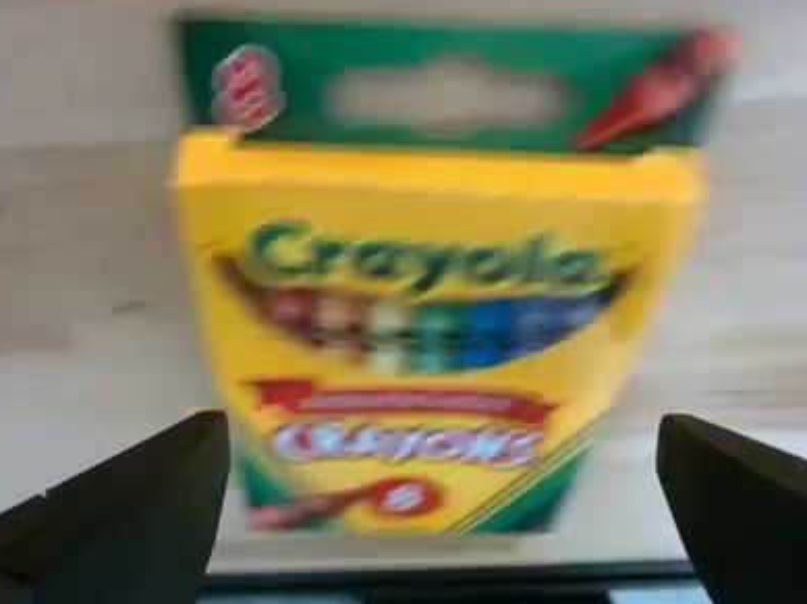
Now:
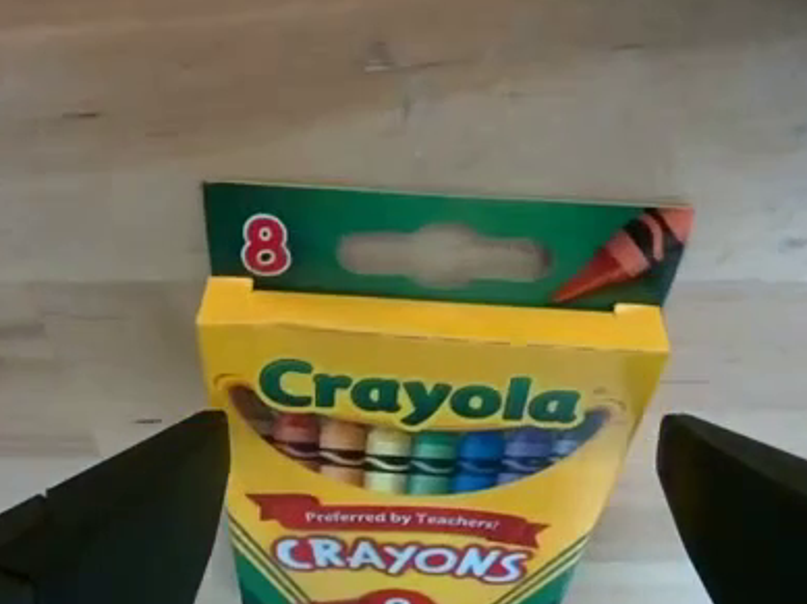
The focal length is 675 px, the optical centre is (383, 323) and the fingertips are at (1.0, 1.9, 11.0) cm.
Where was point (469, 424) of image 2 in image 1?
[480, 292]
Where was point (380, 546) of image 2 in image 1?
[386, 432]
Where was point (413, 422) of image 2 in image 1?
[419, 291]
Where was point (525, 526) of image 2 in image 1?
[538, 404]
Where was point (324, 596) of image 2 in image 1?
[329, 487]
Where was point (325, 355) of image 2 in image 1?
[319, 218]
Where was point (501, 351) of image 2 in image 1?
[514, 209]
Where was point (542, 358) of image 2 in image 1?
[560, 215]
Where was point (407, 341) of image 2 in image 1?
[409, 200]
